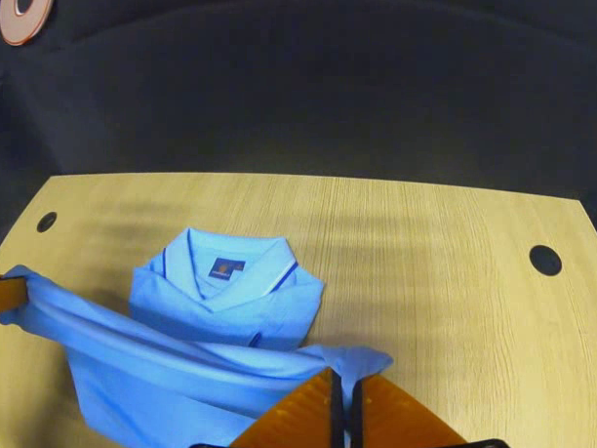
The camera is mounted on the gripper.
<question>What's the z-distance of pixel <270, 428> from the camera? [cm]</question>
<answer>8.4 cm.</answer>
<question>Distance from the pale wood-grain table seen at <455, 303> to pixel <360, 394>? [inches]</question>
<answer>9.7 in.</answer>
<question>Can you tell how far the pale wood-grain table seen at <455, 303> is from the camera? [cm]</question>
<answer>30.3 cm.</answer>
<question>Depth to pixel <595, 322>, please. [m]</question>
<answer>0.237 m.</answer>
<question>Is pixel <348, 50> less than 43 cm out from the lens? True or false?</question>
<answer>True.</answer>
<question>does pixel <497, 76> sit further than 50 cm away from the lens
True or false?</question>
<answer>False.</answer>
